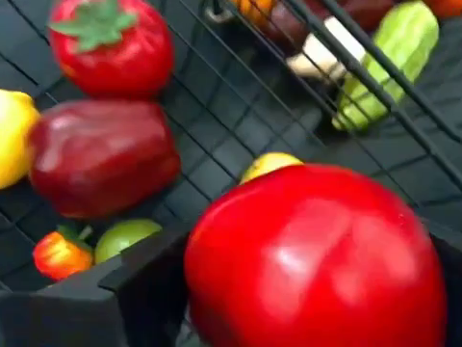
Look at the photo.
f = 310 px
Prompt: If the robot visits the round green fruit @ (128, 231) first and then the red fruit @ (315, 273), which way does it travel between them, left or right?
Response: Right

Prompt: Which direction, left or right as seen by the camera, moves the round green fruit @ (128, 231) horizontally farther from the red fruit @ (315, 273)?
Response: Left

Prompt: With one ping from a sonar on the camera, would it pick up the echo off the round green fruit @ (128, 231) before the one off the red fruit @ (315, 273)?
Response: No

Prompt: A time-of-flight sensor at the camera times light round trips. Which gives the shorter round trip: the red fruit @ (315, 273) or the round green fruit @ (128, 231)?
Response: The red fruit

